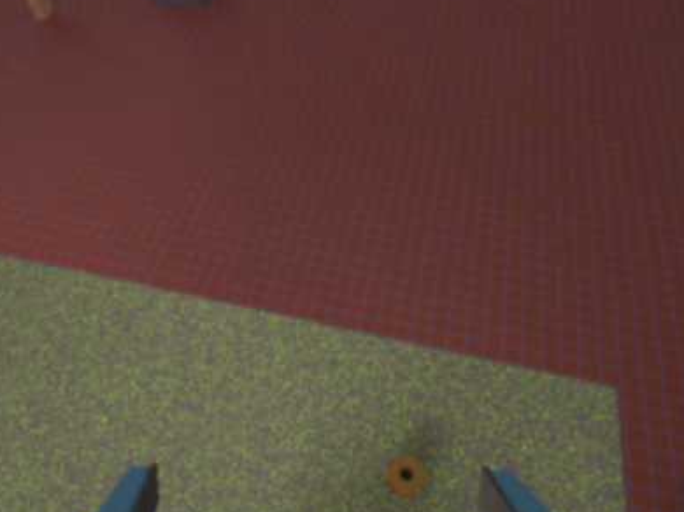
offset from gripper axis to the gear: Right: 6.7 centimeters, down: 12.8 centimeters
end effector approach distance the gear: 17.2 centimeters
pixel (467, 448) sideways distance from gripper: Right: 11.7 centimeters
